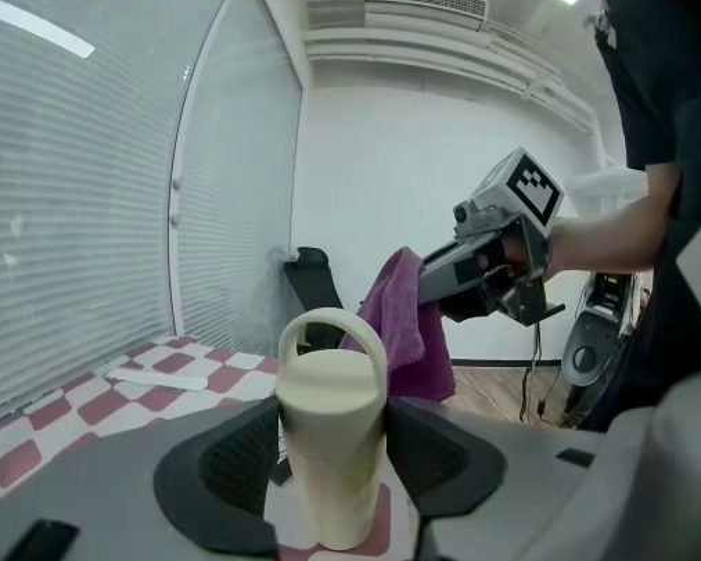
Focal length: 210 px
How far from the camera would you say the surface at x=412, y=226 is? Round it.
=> Roughly 1.8 m.
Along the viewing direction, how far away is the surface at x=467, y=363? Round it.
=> About 1.9 m.
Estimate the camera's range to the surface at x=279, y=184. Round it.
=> Estimated at 1.3 m.
